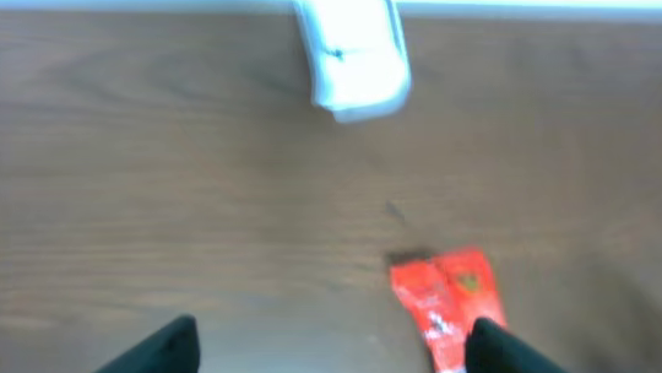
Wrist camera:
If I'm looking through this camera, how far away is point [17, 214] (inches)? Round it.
~15 in
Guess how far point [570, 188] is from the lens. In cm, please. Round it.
~51 cm
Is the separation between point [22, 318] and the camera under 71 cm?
Yes
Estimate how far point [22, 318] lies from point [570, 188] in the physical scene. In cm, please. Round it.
~63 cm
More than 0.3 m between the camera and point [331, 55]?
Yes
